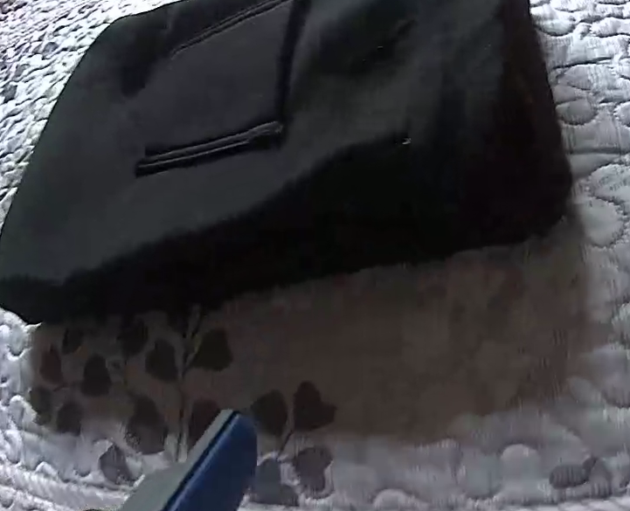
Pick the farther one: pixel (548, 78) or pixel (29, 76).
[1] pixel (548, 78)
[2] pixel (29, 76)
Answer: [2] pixel (29, 76)
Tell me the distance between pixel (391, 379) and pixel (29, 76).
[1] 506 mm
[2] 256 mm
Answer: [1] 506 mm
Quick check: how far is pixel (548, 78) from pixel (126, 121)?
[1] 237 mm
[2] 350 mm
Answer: [1] 237 mm
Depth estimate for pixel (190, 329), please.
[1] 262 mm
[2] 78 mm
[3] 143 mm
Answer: [1] 262 mm
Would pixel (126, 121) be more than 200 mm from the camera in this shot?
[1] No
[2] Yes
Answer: [2] Yes
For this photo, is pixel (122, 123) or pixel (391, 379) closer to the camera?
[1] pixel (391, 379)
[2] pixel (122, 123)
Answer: [1] pixel (391, 379)
